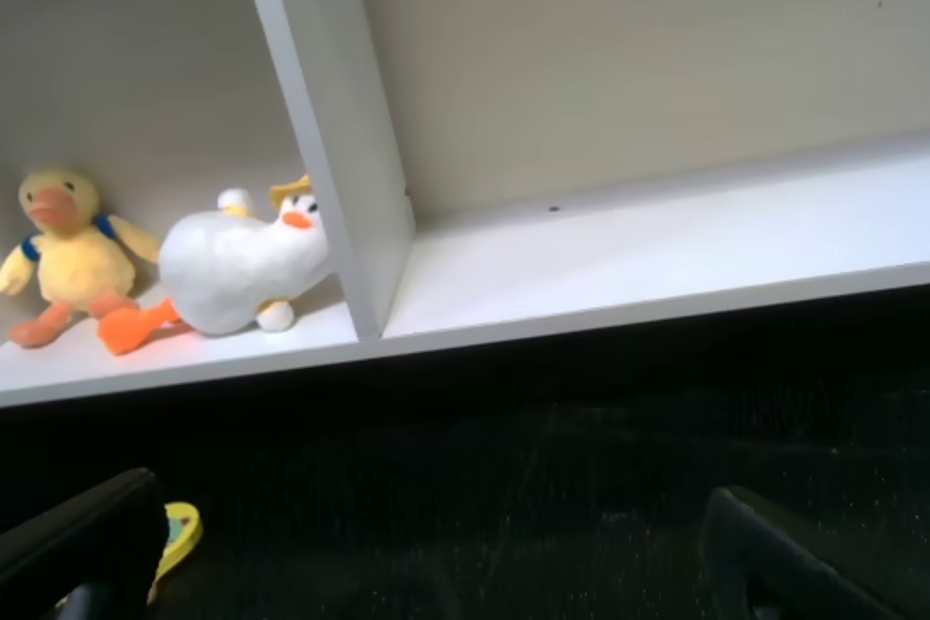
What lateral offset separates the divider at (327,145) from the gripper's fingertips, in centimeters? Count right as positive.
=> -5.8
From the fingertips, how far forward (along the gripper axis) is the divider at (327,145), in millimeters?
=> 207
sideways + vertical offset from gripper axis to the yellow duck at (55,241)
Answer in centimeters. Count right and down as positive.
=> (-29.0, 8.4)
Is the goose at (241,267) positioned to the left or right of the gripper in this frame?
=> left
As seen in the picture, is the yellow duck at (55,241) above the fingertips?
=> yes
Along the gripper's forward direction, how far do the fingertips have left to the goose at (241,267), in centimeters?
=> 23.0
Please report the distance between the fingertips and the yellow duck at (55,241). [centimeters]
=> 43.9
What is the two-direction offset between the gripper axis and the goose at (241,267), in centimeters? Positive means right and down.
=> (-12.0, 6.5)
